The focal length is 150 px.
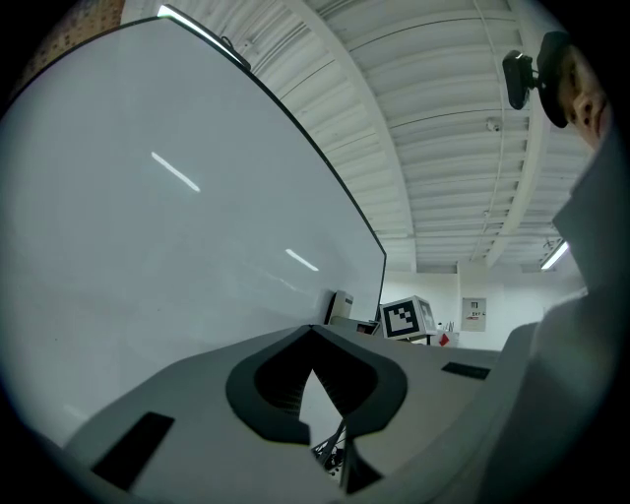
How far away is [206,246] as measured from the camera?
19.0 cm

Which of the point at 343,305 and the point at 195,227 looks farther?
the point at 343,305

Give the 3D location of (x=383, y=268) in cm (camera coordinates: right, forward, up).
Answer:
(36.1, 70.3, -10.7)

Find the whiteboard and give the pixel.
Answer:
[148, 227]

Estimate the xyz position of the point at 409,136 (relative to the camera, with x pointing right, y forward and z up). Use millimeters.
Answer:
(939, 1071, 1061)

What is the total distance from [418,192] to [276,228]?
203.0 centimetres

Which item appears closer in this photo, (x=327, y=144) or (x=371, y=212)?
(x=327, y=144)

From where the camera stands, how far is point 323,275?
0.37m

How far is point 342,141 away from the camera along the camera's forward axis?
1380 millimetres

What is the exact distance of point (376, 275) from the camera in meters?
0.63

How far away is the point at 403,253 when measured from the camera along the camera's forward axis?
9.504 feet

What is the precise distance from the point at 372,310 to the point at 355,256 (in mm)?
275

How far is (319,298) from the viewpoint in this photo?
1.163 feet

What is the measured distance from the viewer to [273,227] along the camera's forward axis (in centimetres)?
27.8

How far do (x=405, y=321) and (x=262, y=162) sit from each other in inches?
15.25

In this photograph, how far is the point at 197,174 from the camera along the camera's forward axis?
0.593ft

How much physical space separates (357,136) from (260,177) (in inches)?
60.28
